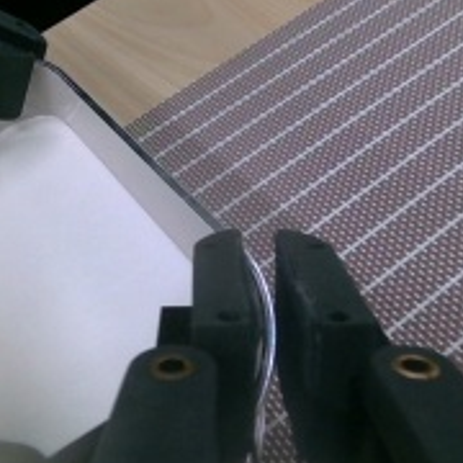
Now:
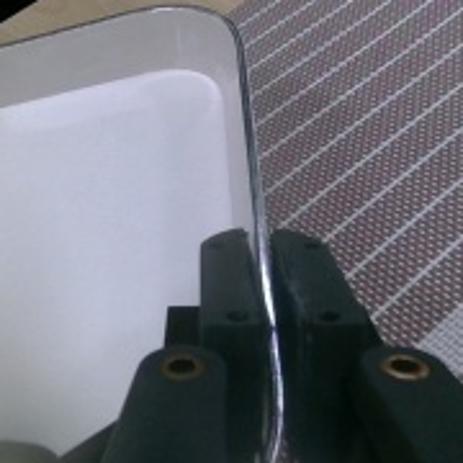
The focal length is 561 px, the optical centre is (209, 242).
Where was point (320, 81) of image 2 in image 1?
[431, 66]
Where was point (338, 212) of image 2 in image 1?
[458, 199]
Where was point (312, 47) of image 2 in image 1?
[420, 32]
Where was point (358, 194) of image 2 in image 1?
out of view
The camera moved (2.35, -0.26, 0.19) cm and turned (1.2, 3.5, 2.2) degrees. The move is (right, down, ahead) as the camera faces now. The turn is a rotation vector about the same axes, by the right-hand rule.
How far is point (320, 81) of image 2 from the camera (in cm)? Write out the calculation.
In image 1: (431, 66)
Lens distortion: small
With the camera's turn undone = (431, 66) rotated by (-1.2, -3.5, -2.2) degrees = (385, 75)
Disparity in x = 385 − 320 = 65 px
Pixels from centre = 385 − 209 = 176 px
Depth = (focal length × move right − pixels from centre × move ahead) / disparity = (561 × 2.35 − 176 × 0.19) / 65 = (1318.35 − 33.44) / 65 = 1284.91 / 65 = 19.8 cm
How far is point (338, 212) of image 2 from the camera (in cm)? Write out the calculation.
In image 1: (458, 199)
Lens distortion: small
With the camera's turn undone = (458, 199) rotated by (-1.2, -3.5, -2.2) degrees = (416, 203)
Disparity in x = 416 − 338 = 78 px
Pixels from centre = 416 − 209 = 207 px
Depth = (focal length × move right − pixels from centre × move ahead) / disparity = (561 × 2.35 − 207 × 0.19) / 78 = (1318.35 − 39.33) / 78 = 1279.02 / 78 = 16.4 cm
